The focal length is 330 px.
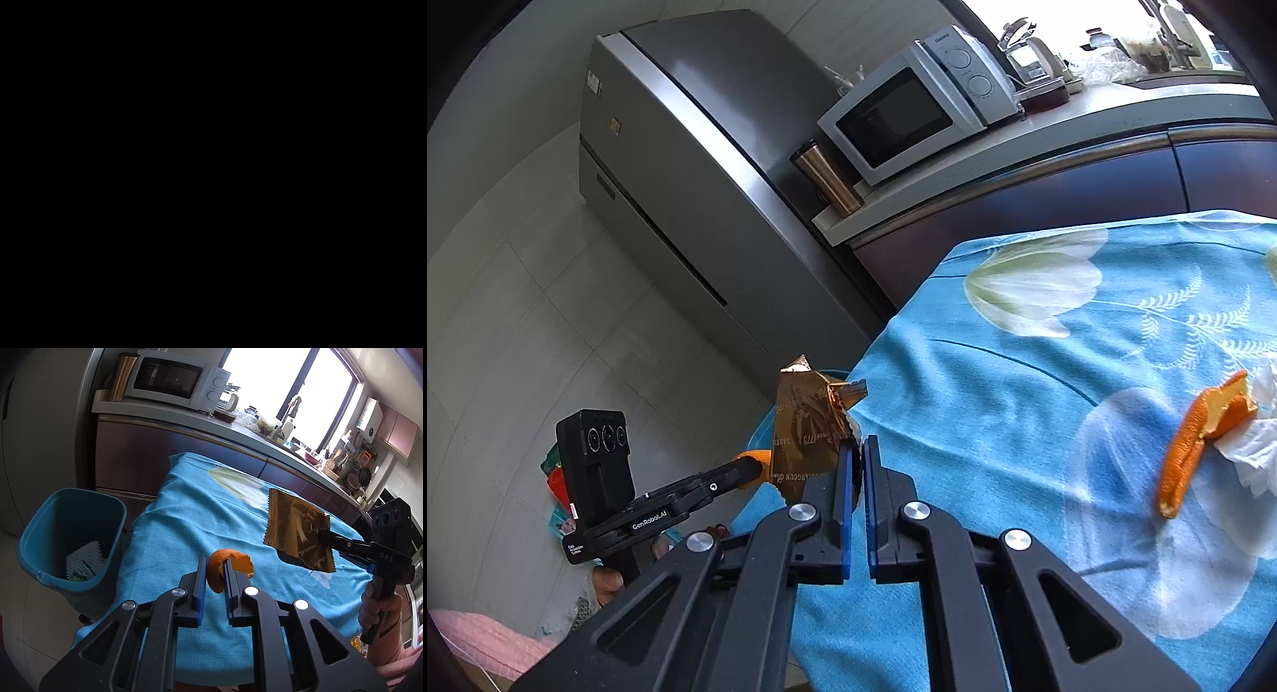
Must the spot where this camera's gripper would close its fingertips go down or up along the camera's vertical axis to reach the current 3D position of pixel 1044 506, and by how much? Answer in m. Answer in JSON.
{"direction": "down", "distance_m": 0.032}

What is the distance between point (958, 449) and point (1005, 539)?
0.434ft

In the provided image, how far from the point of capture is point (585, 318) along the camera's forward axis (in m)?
1.03

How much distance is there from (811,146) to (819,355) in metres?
0.61

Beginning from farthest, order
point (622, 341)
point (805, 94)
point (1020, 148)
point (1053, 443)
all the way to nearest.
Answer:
point (622, 341), point (805, 94), point (1020, 148), point (1053, 443)

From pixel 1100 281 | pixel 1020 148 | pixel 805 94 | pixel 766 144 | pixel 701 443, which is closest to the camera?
pixel 1100 281

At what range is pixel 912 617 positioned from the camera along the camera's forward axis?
0.13 metres

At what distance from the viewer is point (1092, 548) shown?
101mm

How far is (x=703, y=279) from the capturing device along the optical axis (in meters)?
1.01

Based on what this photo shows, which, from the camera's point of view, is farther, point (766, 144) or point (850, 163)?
point (850, 163)

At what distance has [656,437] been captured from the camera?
1.23 meters

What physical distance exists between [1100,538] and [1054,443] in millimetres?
63

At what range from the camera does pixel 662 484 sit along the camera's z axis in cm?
121.9

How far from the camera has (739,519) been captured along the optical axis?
288 millimetres

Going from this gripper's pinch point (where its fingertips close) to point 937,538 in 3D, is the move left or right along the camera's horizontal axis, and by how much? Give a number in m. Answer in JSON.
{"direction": "right", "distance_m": 0.018}

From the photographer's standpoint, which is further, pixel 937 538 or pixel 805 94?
pixel 805 94

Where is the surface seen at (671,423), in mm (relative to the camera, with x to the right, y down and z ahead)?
(-813, 241, 1280)

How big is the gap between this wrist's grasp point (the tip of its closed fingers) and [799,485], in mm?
36

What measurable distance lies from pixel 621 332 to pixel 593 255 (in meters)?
0.38

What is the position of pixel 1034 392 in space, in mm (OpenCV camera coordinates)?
(114, 15, 184)

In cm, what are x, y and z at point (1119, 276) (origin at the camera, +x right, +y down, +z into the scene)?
(20.6, -7.2, 18.4)

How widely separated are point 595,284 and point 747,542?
5.048ft

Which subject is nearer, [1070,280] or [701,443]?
[1070,280]

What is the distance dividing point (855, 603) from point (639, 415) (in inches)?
54.40

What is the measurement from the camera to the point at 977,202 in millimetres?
487

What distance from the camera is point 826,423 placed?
138mm

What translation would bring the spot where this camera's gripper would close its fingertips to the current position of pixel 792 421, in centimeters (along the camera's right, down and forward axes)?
(-3.1, -1.2, 2.3)
